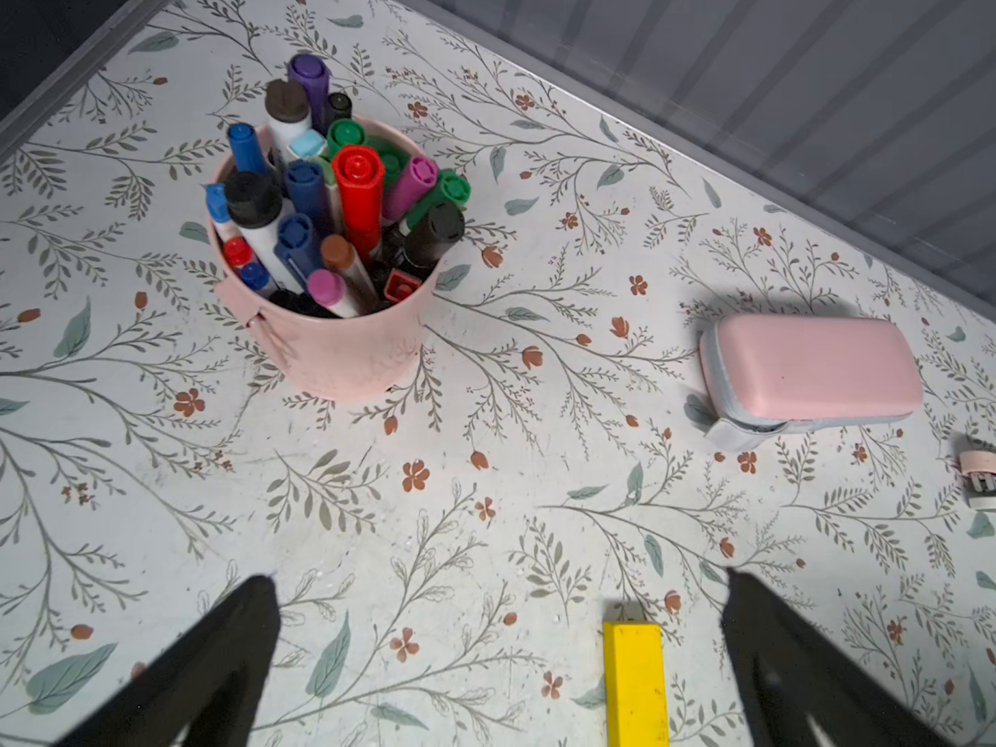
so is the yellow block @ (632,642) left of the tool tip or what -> No.
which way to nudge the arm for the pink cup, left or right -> Left.
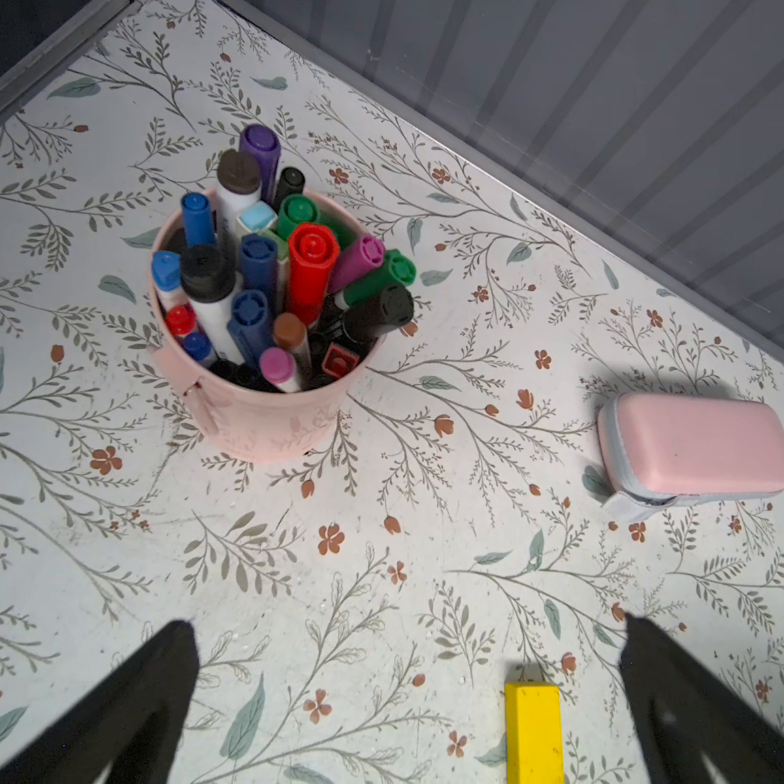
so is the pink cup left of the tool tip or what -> Yes.
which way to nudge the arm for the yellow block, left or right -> Right.
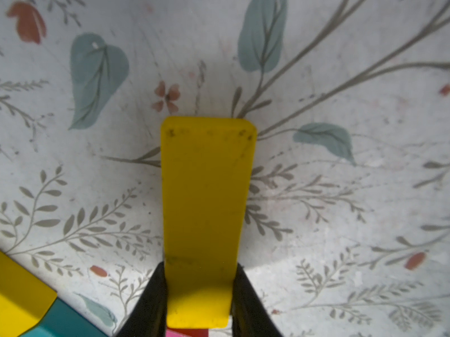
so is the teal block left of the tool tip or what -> Yes.
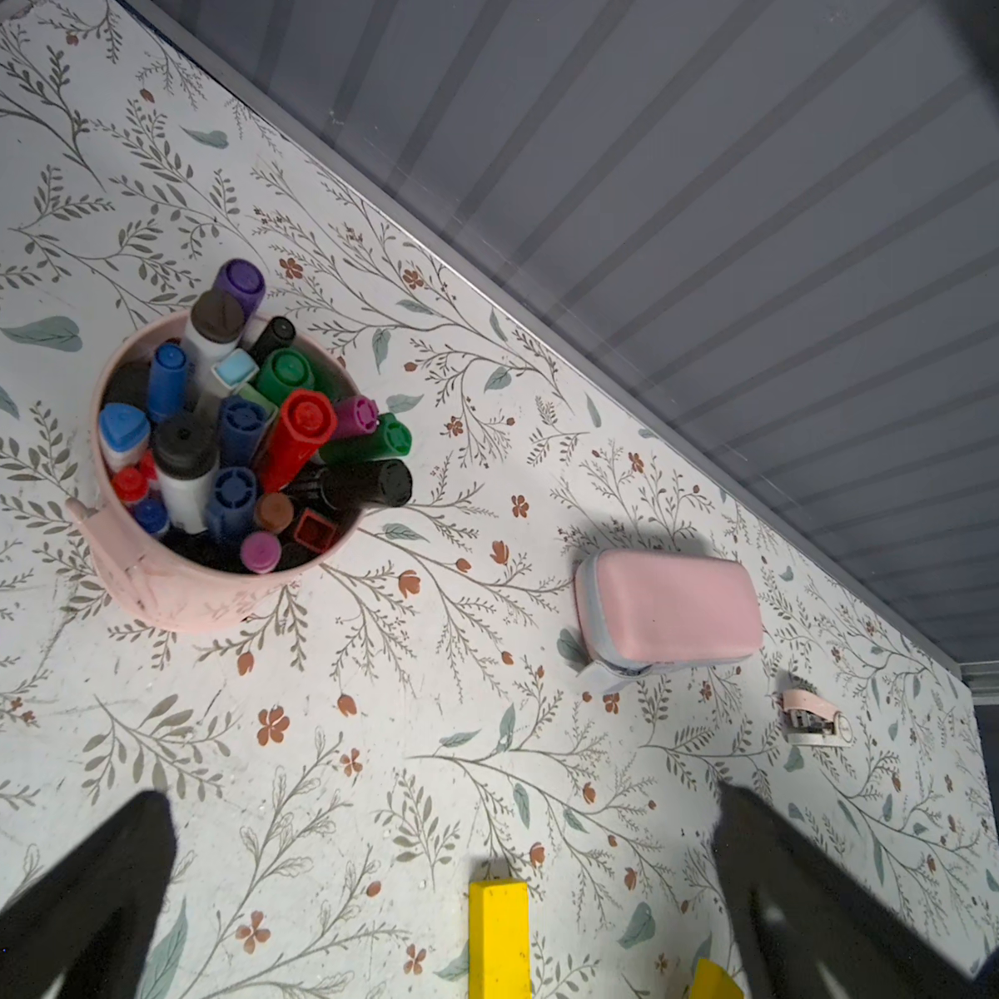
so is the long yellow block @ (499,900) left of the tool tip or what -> No.
